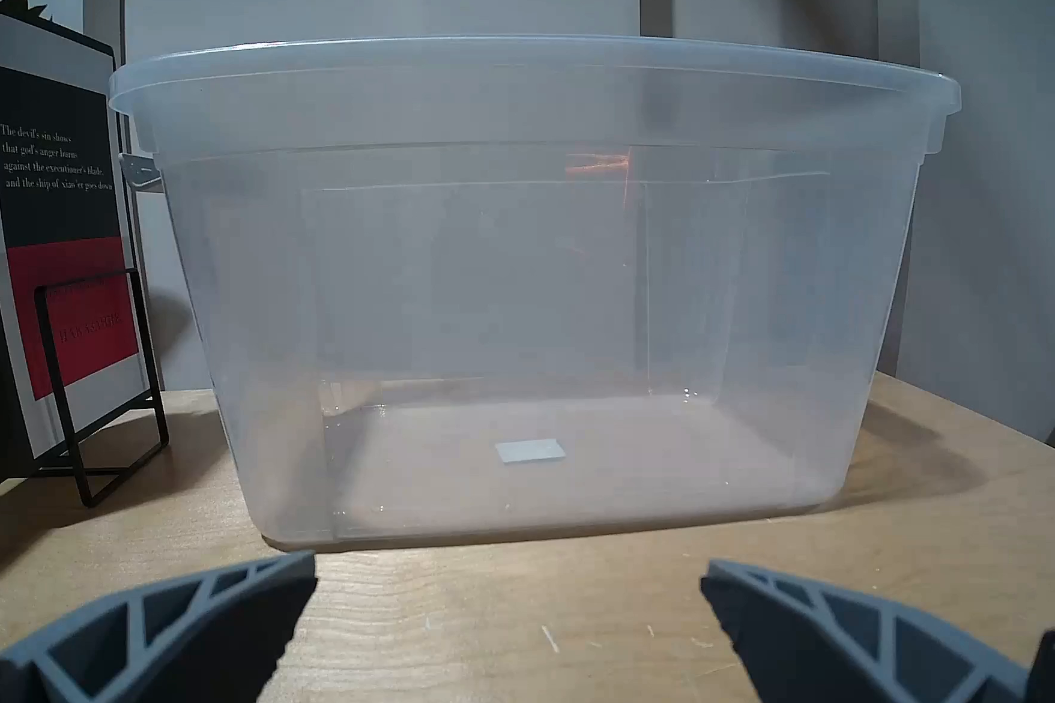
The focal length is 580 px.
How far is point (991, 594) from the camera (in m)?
0.235
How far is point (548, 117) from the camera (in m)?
0.222
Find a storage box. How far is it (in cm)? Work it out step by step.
Position in the image: (530, 305)
Endpoints: (531, 37), (556, 535)
Span in pixels = sqrt((556 - 531)^2 + (535 - 37)^2) = 499 px
Real span ≈ 22.5 cm
Distance = focal length * real span / span in pixels = 580 * 22.5 / 499 = 26.2 cm
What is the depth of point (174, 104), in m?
0.205
